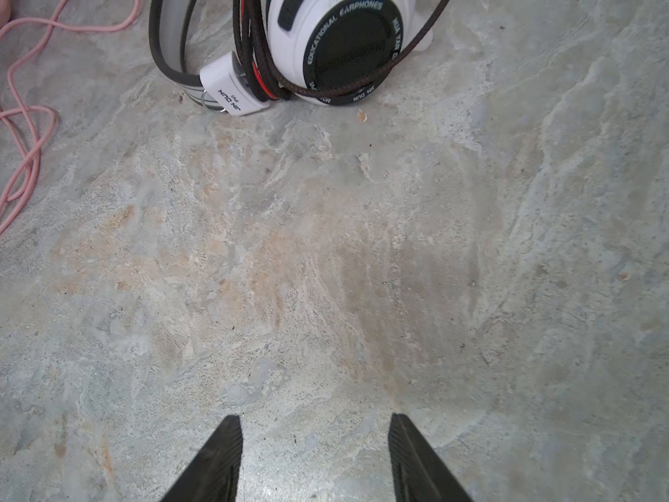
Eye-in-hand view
Operator: What is the distance between the camera and the ear cups at (340, 47)?
[1] 386mm [2] 179mm
Robot: [2] 179mm
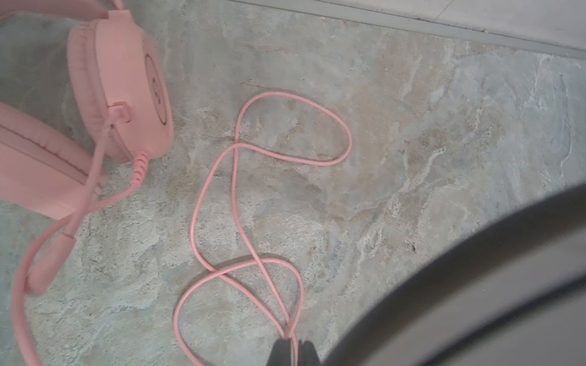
Operator: What is the distance between the camera and the surface at (31, 113)?
[1] 62mm [2] 127mm [3] 261mm [4] 537mm
Robot: [3] 261mm
